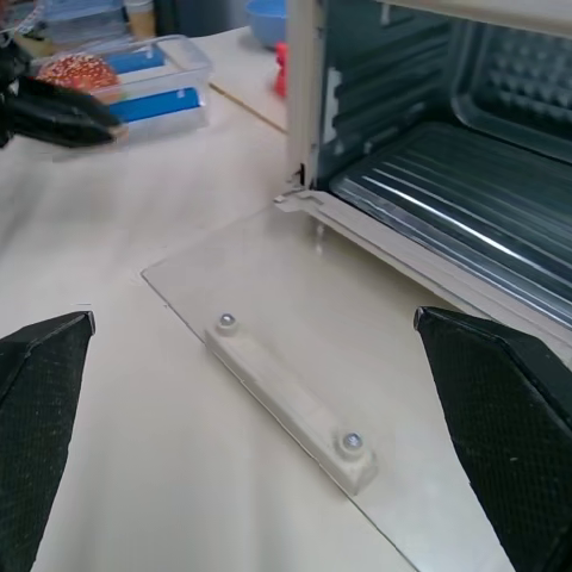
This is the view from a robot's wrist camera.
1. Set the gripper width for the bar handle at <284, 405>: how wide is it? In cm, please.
2.3 cm
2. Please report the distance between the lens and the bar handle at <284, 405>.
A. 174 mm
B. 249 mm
B. 249 mm
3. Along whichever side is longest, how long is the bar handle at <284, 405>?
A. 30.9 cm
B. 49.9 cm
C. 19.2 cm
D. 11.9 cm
D. 11.9 cm
